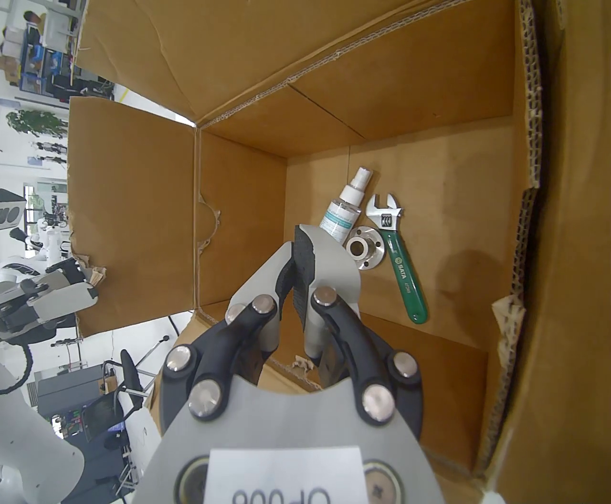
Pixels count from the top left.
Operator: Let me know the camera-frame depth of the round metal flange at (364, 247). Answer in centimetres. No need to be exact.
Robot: It's about 27 cm away.
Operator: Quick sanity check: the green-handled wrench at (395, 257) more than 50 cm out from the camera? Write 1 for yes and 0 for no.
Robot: 0
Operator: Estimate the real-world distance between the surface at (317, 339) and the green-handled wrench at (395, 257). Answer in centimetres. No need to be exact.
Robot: Looks like 20 cm.
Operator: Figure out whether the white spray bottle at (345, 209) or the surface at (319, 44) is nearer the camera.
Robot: The surface at (319, 44), by the look of it.
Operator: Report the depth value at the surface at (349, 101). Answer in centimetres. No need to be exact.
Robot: I'd estimate 20 cm.
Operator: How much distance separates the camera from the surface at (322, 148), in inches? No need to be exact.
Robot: Its depth is about 12 in.
